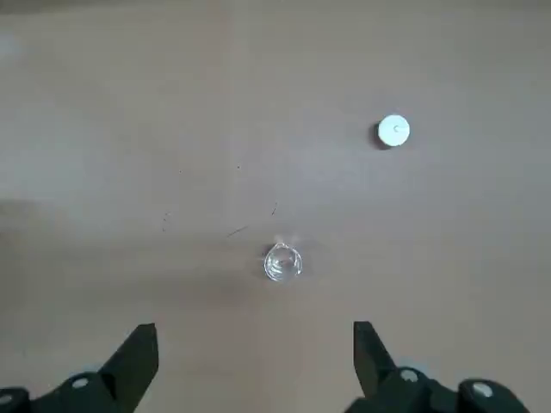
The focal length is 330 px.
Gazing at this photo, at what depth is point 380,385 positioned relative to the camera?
0.099m

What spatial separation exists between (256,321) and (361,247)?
0.759 feet

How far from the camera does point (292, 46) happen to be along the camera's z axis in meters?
0.587

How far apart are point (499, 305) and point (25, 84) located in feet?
3.081

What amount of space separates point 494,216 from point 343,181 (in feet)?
0.913

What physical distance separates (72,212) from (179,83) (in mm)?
302

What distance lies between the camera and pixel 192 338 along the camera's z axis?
603 millimetres

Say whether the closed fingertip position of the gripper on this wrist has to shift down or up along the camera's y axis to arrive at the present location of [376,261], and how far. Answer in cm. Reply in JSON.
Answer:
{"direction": "down", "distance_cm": 4.1}

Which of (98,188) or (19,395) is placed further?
(98,188)

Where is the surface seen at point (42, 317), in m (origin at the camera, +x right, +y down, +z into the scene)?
(-0.427, 0.201, 0.603)

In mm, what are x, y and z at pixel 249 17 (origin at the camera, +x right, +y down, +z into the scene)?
(-49, -337, 586)

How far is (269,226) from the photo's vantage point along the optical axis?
1.958 ft

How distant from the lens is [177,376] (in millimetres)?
605

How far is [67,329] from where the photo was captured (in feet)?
1.980

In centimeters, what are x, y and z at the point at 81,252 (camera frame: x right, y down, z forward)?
(-35.4, 8.1, 59.9)

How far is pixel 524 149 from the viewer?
58.8cm

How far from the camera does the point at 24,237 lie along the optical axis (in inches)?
23.57

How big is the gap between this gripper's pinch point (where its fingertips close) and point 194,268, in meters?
0.469

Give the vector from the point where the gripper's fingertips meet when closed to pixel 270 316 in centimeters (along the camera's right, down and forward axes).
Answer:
(-0.2, 14.1, 44.6)

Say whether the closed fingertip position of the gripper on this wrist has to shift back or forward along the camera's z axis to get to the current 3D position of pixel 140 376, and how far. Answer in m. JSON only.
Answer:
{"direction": "back", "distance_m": 0.034}

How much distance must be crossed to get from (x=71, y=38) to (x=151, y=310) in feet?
1.665

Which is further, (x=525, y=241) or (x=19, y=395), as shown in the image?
(x=525, y=241)

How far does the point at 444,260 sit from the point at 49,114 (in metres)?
0.756

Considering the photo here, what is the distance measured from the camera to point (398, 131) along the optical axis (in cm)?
56.1

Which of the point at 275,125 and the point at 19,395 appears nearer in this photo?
the point at 19,395
